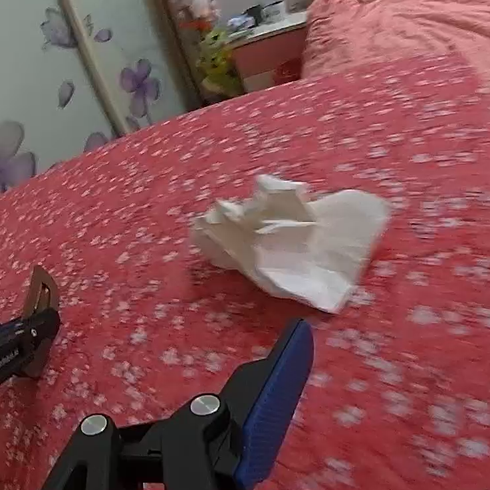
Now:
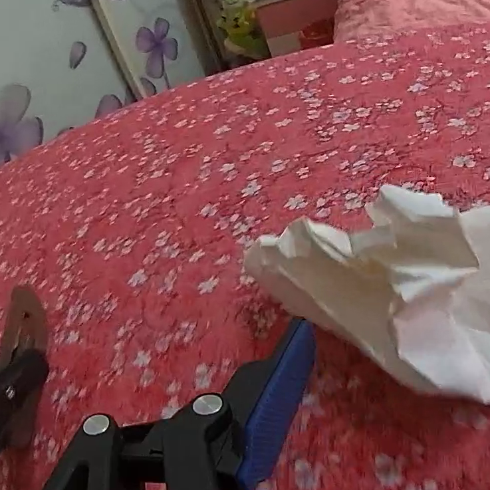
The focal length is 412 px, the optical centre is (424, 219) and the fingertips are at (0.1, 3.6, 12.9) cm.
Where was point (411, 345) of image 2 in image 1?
[269, 265]
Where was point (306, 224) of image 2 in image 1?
[219, 202]
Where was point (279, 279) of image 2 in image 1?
[206, 238]
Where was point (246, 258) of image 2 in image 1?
[192, 235]
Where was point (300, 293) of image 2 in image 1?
[216, 245]
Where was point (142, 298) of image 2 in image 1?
[125, 270]
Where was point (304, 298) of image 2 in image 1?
[219, 249]
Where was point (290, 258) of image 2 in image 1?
[212, 224]
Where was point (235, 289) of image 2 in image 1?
[187, 257]
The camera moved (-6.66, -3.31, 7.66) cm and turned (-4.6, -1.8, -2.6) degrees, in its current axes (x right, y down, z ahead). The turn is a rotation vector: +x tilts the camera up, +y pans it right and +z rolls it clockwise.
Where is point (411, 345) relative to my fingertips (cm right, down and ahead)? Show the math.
Same point in image 1: (269, 265)
Lens distortion: too large to triangulate
Estimated depth ~ 11.6 cm
Right of the camera ~ -0.4 cm
Down from the camera ~ 3.7 cm
Offset = (right, down, depth) - fingertips = (-0.4, 3.7, 11.6) - (0.1, 3.6, 12.9) = (-0.5, 0.1, -1.3) cm
Between the fingers? yes
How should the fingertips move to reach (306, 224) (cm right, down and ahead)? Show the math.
Same point in image 1: (219, 202)
Lens distortion: too large to triangulate
Estimated depth ~ 13.6 cm
Right of the camera = (x - centre x) * depth / focal length = (306 - 424) * 13.6 / 412 = -3.9 cm
Down from the camera = (y - centre y) * depth / focal length = (224 - 219) * 13.6 / 412 = 0.2 cm
Offset = (right, down, depth) - fingertips = (-3.9, 0.2, 13.6) - (0.1, 3.6, 12.9) = (-4.0, -3.4, 0.7) cm
Between the fingers? no
